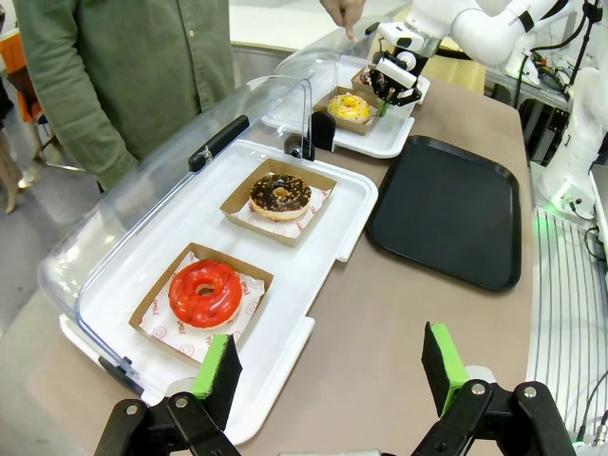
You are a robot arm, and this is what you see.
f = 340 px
The z-distance from the camera to the spot at pixel (100, 433) is 312 millimeters.
The z-distance from the camera to the spot at pixel (131, 230) is 275 millimeters.
The z-distance from the camera to the spot at pixel (184, 151) is 323 millimeters.
The z-distance from the camera to the spot at pixel (309, 38) is 1131 millimeters.
The z-distance from the camera to the spot at pixel (101, 111) is 462 millimeters.
The z-distance from the camera to the spot at pixel (491, 304) is 451 millimeters.
From where the picture was taken, the spot at pixel (545, 95) is about 1295 millimeters away.
